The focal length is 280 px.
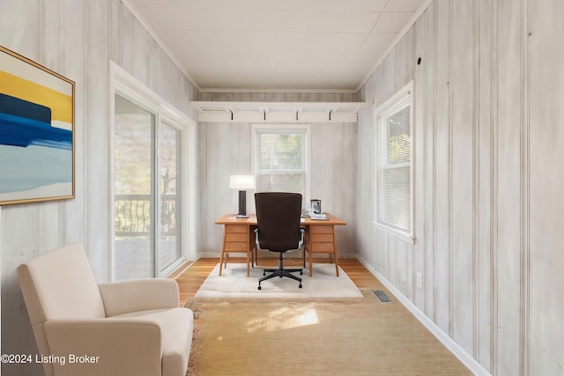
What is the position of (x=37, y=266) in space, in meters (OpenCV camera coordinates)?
(-1.09, 0.35, 1.23)

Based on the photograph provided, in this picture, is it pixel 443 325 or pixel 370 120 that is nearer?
pixel 443 325

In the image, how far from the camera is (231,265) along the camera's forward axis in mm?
4023

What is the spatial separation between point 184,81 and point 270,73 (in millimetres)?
1171

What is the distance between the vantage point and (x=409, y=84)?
2.60 m

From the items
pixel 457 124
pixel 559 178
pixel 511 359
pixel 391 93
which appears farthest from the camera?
pixel 391 93

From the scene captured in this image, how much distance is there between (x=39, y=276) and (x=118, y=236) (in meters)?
1.24

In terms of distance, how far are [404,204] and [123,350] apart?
103 inches

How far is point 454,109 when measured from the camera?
1934 millimetres

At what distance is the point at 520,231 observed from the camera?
1.40 meters

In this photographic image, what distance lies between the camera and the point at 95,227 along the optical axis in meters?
1.93

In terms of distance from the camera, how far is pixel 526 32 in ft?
4.48

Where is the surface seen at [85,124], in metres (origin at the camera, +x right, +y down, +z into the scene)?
(-1.29, -0.42, 1.82)

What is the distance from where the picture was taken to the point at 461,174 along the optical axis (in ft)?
6.09

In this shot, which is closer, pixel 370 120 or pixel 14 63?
pixel 14 63

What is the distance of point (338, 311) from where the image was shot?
8.60 feet

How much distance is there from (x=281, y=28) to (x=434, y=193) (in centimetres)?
206

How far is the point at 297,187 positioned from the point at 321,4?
2674 mm

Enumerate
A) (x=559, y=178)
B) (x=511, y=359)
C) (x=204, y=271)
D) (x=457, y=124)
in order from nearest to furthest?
(x=559, y=178), (x=511, y=359), (x=457, y=124), (x=204, y=271)

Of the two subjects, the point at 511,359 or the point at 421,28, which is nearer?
the point at 511,359

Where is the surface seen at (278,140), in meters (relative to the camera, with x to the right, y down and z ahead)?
(-0.06, -0.78, 4.52)

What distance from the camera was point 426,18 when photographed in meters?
2.31

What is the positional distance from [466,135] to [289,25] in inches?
73.0
